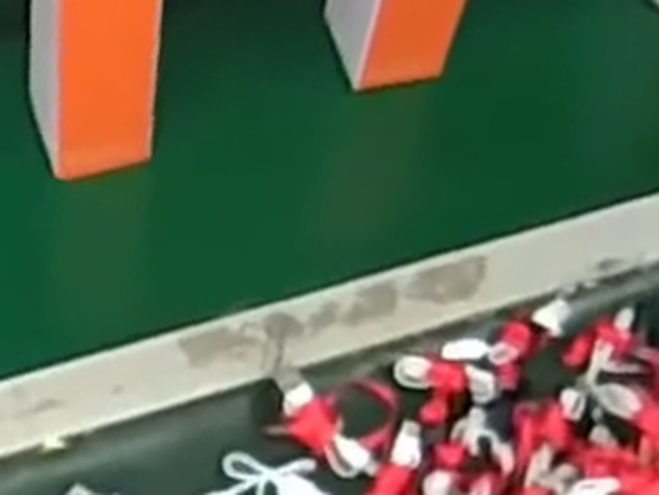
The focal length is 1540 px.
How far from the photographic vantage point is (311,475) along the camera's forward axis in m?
0.81

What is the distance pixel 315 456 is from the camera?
813 mm

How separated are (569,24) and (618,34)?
0.04 meters

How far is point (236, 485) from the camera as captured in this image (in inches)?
31.63

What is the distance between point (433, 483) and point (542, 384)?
0.09 m

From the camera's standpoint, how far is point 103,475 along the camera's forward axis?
79.8 cm

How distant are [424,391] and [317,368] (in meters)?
0.06

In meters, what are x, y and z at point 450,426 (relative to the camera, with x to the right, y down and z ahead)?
(0.063, 0.094, 0.827)

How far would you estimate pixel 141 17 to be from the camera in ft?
2.51

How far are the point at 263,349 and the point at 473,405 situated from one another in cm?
11.5

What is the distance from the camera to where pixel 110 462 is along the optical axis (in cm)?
80.0

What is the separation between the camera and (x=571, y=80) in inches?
43.05

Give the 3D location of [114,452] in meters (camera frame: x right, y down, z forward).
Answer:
(-0.112, 0.107, 0.804)

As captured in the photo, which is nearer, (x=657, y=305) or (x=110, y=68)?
(x=110, y=68)

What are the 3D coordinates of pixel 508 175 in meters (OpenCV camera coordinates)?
(0.126, -0.051, 1.105)

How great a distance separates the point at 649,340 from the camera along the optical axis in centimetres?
87.4

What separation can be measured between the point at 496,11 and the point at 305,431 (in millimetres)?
367

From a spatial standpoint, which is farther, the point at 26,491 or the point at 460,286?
the point at 460,286

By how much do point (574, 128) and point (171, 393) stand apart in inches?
16.29

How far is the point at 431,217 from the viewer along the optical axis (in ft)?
3.59

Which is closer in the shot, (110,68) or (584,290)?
(110,68)
